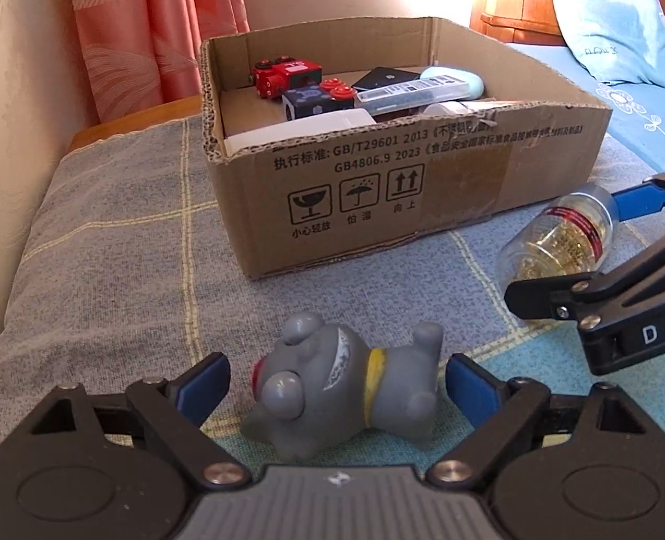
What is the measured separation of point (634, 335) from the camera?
0.295 ft

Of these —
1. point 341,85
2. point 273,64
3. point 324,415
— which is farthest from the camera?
point 273,64

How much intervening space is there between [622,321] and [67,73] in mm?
542

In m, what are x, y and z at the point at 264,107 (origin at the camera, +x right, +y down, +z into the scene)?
(-0.059, -0.139, 0.311)

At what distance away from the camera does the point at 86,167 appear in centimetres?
28.9

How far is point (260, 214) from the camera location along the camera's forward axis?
16.9cm

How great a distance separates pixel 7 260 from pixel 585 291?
0.350m

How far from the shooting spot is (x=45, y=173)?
297 millimetres

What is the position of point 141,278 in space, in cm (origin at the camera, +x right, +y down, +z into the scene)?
(-10.9, 0.5, 20.3)

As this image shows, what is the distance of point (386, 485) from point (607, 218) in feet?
0.642

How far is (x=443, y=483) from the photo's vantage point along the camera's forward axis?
0.188 ft

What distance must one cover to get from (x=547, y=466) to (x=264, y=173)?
140 mm

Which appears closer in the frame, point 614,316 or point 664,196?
point 614,316

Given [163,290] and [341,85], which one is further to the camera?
[341,85]

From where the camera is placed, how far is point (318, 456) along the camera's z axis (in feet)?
0.465

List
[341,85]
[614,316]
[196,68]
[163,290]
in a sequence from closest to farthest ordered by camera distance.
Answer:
[614,316] → [163,290] → [341,85] → [196,68]

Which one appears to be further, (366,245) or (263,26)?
(263,26)

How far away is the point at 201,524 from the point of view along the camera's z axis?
0.152ft

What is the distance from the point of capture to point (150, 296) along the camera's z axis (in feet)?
0.635

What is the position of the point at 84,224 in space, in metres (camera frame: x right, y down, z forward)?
(-0.172, -0.031, 0.230)

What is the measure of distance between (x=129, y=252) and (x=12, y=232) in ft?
0.437

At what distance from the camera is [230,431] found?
150mm

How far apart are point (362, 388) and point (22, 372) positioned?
0.180 m
